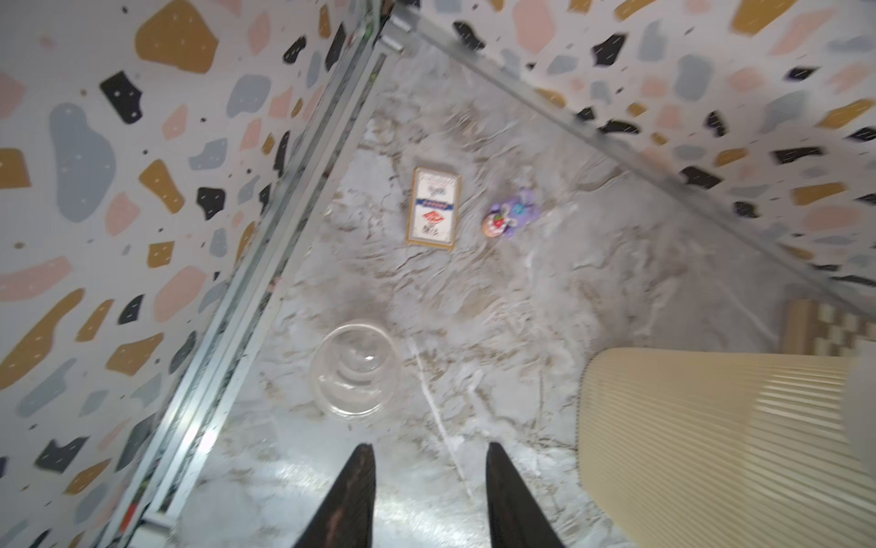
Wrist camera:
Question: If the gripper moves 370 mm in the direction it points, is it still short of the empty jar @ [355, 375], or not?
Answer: No.

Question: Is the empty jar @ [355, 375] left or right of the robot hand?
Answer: Left.

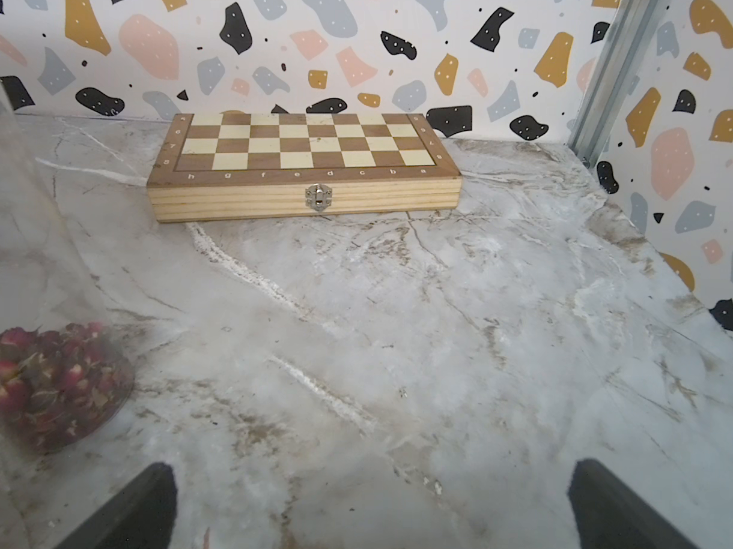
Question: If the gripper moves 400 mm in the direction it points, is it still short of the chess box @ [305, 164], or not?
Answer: No.

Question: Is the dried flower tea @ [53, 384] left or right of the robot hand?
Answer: Left.

